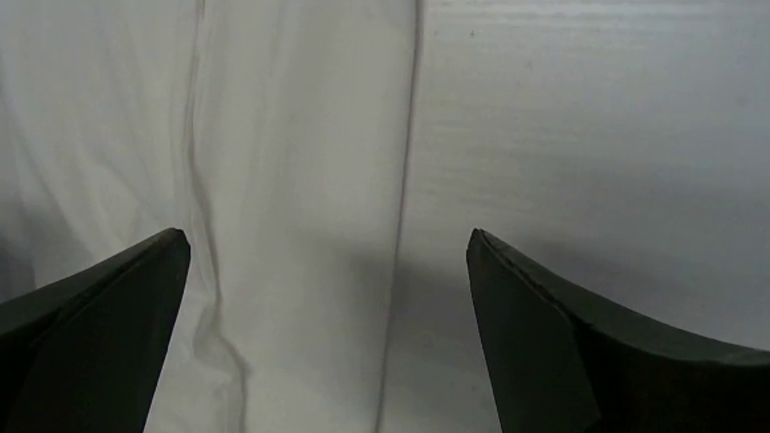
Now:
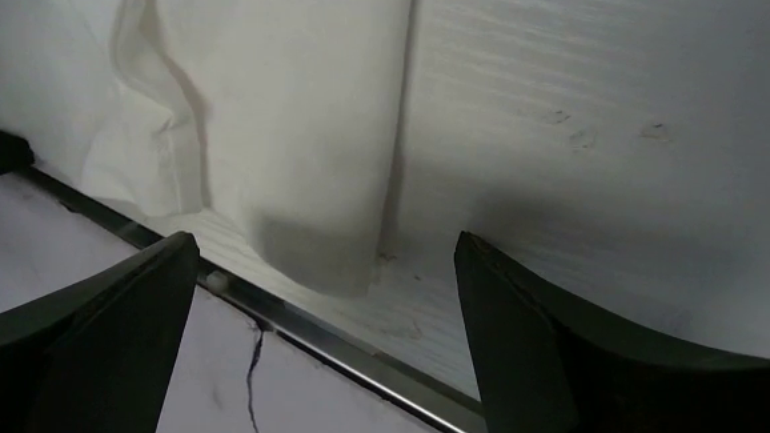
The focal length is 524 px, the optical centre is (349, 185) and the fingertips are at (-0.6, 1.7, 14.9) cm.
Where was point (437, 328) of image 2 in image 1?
out of view
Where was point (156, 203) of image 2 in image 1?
out of view
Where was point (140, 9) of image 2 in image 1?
[212, 314]
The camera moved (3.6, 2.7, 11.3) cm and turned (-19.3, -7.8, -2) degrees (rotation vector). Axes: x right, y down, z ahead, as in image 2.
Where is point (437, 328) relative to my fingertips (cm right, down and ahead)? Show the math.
Match in image 1: out of view, so can't triangulate
Estimated depth ≈ 16.7 cm
Right of the camera = (x − centre x) × depth ÷ focal length = (437 − 349) × 16.7 ÷ 524 = 2.8 cm
Down from the camera = (y − centre y) × depth ÷ focal length = (328 − 185) × 16.7 ÷ 524 = 4.6 cm
From the fingertips = (right, down, depth) − fingertips = (2.8, 4.6, 16.7) − (-0.6, 1.7, 14.9) = (3.4, 2.9, 1.8) cm
Between the fingers? no
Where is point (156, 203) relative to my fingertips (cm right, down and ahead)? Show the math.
Match in image 1: out of view, so can't triangulate
Estimated depth ≈ 20.9 cm
Right of the camera = (x − centre x) × depth ÷ focal length = (156 − 349) × 20.9 ÷ 524 = -7.7 cm
Down from the camera = (y − centre y) × depth ÷ focal length = (203 − 185) × 20.9 ÷ 524 = 0.7 cm
From the fingertips = (right, down, depth) − fingertips = (-7.7, 0.7, 20.9) − (-0.6, 1.7, 14.9) = (-7.1, -1.0, 6.0) cm
Between the fingers? no
